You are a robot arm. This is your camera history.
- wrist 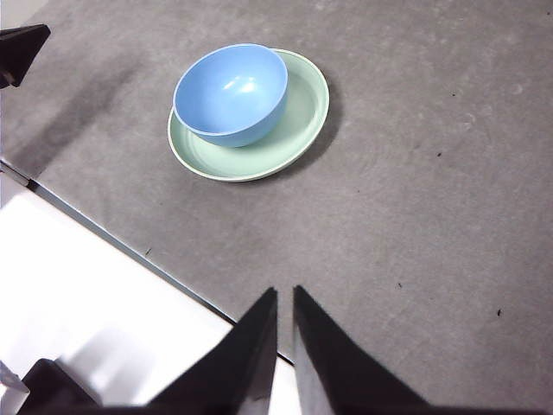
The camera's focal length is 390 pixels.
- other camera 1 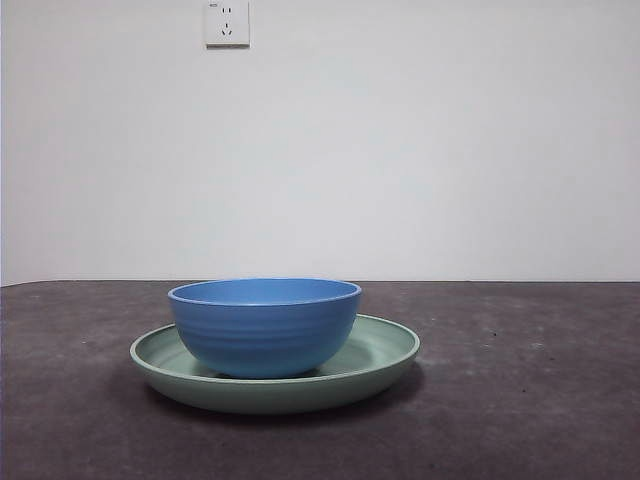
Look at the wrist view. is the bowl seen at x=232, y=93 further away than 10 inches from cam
Yes.

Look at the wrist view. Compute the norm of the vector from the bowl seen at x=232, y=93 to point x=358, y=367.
18.3 inches.

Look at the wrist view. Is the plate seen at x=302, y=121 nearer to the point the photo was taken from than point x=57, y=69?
Yes.

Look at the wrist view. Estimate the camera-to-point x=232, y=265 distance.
15.9 inches.

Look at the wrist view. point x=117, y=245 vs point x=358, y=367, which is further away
Point x=117, y=245.

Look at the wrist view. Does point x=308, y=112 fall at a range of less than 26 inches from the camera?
Yes.

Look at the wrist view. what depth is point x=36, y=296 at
17.3 inches.

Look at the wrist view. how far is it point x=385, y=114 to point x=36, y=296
17.5 inches.

